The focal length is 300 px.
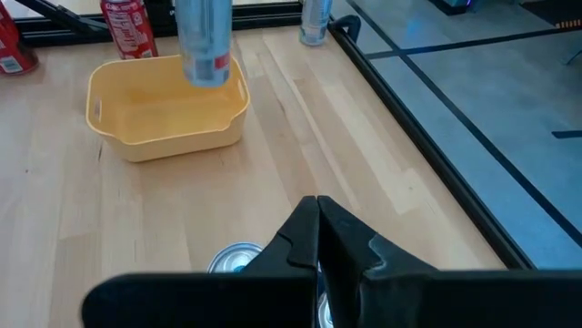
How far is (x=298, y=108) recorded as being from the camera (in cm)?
52.3

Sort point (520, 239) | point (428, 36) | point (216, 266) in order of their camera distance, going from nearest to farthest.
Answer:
point (216, 266), point (520, 239), point (428, 36)

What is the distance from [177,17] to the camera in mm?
308

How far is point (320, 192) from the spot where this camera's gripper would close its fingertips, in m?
0.317

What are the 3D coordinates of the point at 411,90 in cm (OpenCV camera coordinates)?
(82.1, -48.5, 198.8)

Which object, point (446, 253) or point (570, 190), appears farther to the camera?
point (570, 190)

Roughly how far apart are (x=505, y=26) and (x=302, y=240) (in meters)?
3.548

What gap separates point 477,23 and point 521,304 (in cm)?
342.1

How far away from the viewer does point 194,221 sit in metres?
0.377

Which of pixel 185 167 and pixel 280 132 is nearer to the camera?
pixel 185 167

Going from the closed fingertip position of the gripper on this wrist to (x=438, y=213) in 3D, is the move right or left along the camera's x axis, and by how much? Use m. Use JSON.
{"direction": "right", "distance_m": 0.204}

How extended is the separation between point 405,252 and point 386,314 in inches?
0.79

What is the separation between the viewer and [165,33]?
0.609m

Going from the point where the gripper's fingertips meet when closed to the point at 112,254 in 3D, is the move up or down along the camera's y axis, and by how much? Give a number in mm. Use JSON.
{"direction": "down", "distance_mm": 89}

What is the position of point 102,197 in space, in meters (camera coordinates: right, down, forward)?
(-0.246, 0.045, 0.383)

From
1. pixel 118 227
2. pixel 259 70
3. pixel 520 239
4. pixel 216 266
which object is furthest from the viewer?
pixel 520 239

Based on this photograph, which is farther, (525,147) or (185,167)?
(525,147)

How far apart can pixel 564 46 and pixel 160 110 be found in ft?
11.466

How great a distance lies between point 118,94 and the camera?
448 millimetres

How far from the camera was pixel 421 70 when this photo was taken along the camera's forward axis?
7.036 ft

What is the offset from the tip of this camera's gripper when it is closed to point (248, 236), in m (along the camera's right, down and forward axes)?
(-0.063, 0.075, 0.263)

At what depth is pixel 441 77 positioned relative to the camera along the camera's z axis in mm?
2115

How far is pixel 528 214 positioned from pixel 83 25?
191.6 cm

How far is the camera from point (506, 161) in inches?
66.16

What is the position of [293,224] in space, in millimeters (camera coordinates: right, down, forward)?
(1, 17, 82)

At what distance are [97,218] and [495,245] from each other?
0.521 m

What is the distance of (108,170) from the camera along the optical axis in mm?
407
